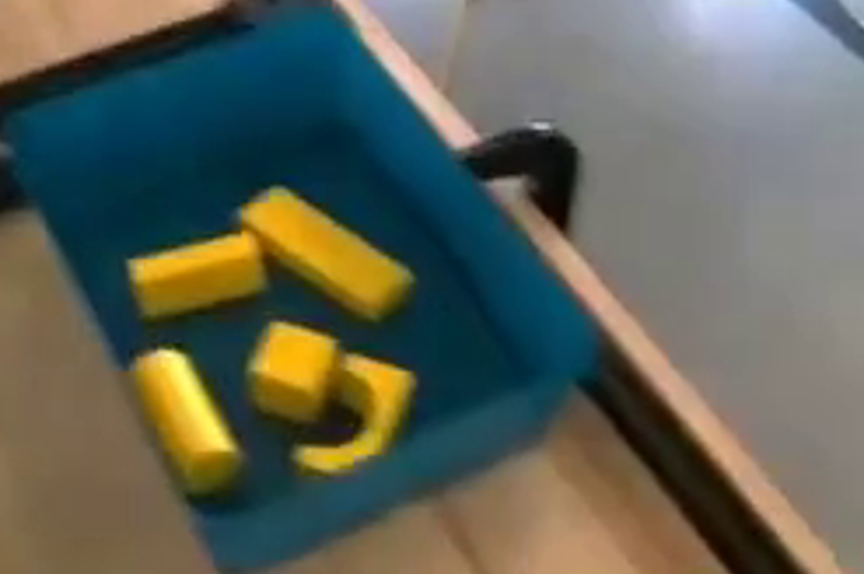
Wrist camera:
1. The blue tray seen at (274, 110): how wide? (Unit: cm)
19.1 cm
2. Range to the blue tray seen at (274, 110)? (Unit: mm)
618 mm
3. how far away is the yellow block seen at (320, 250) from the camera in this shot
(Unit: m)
0.564 m
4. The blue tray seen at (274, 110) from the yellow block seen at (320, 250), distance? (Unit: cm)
10.5 cm
